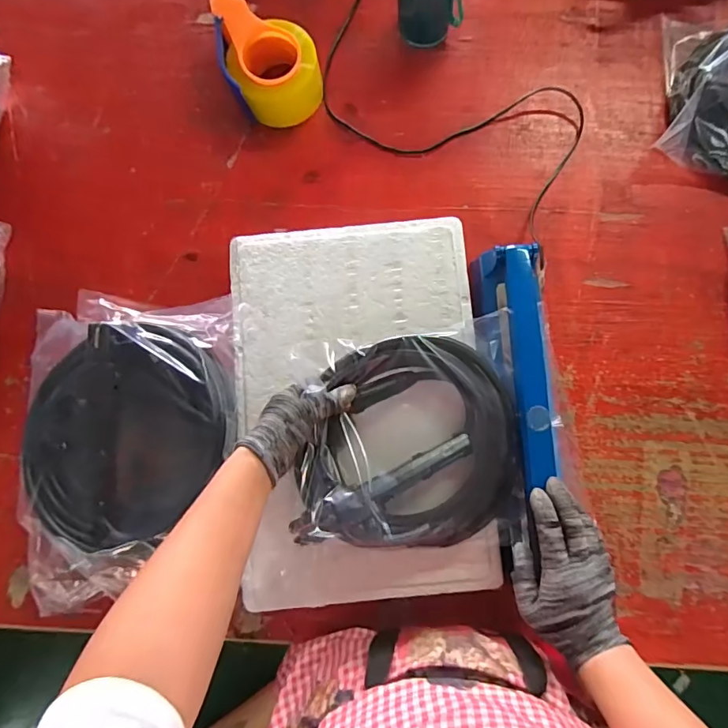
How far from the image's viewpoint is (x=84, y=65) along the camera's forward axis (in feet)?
2.17

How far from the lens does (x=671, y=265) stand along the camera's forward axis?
57.9cm

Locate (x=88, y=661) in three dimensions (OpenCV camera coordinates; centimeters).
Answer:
(-16.5, 18.0, 30.5)

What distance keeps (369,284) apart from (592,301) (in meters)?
0.29

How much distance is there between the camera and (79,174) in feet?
2.15

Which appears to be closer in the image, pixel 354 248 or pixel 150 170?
pixel 354 248

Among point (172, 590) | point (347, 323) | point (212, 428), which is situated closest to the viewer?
point (172, 590)

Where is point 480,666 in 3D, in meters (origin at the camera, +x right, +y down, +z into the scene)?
(0.104, 0.264, 0.408)

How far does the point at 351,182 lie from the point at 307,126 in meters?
0.10

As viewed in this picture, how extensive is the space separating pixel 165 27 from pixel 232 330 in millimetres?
459

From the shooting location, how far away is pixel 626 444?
0.56 metres

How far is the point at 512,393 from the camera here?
489 millimetres

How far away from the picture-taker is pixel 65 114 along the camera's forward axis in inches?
26.12

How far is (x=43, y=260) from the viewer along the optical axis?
2.067 feet

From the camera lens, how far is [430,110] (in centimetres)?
62.4

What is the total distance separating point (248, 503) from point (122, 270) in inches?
15.43

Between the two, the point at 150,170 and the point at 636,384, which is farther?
the point at 150,170

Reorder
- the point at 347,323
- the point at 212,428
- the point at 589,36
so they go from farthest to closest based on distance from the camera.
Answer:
the point at 589,36 → the point at 347,323 → the point at 212,428

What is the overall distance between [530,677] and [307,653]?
0.737 ft

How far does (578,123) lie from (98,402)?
679 mm

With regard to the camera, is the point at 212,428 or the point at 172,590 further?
the point at 212,428

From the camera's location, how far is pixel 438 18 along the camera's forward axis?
1.917 feet

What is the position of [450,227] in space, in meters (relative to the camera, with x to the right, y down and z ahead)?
(0.105, -0.164, 0.546)
